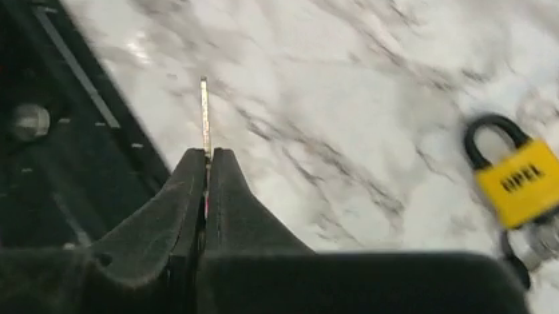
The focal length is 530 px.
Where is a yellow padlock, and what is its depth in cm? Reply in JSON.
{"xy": [526, 186], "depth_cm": 29.5}
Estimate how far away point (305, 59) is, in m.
0.358
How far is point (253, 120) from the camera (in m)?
0.364
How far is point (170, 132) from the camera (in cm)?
37.8
